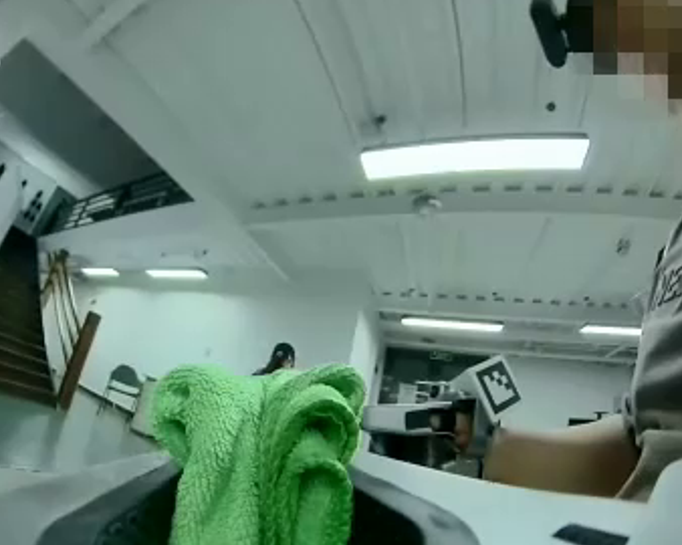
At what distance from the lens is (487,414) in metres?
0.309

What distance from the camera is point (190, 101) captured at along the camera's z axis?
6.152 ft

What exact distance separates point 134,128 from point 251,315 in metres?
2.671

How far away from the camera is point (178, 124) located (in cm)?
204.3

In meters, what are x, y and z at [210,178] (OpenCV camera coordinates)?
(-1.097, -0.849, 2.453)

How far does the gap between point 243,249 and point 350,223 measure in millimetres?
1676

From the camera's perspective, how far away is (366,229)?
309.4 cm

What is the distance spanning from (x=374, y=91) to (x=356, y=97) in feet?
0.395

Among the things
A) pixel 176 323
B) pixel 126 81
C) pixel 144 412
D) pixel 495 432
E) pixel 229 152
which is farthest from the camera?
pixel 176 323

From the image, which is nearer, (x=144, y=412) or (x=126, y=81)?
(x=126, y=81)

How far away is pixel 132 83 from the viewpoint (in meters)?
1.601

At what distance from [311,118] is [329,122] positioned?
0.412 feet

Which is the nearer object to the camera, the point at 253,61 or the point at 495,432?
the point at 495,432

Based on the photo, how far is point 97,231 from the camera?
12.939ft

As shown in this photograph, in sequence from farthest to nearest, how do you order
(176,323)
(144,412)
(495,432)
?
(176,323)
(144,412)
(495,432)

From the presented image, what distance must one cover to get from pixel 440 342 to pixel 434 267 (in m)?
2.359

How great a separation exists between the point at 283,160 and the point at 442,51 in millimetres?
1387

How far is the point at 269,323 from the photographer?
370.4cm

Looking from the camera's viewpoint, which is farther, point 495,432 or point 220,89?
point 220,89

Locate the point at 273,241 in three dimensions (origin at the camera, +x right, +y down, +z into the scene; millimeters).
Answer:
(-764, -369, 3472)

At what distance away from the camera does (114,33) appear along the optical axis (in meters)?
1.311

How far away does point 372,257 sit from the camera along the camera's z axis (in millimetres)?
3547

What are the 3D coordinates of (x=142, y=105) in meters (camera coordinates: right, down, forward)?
(-1.321, -1.235, 1.718)
